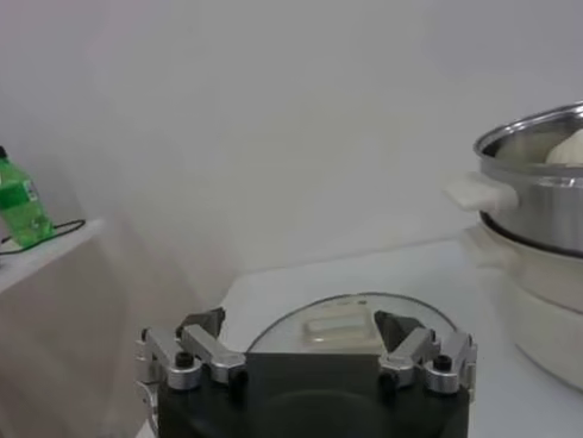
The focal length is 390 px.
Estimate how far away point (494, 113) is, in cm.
62.9
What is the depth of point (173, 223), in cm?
82.6
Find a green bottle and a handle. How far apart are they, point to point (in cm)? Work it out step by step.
Green bottle: at (12, 189), depth ≈ 61.8 cm
Handle: at (480, 193), depth ≈ 35.0 cm
Offset in the image plane ≈ 61.2 cm
Depth offset = 61.8 - 35.0 = 26.8 cm
Total distance = √(offset in the image plane² + depth offset²) = √(61.2² + 26.8²) = 66.8 cm
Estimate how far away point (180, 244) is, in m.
0.842
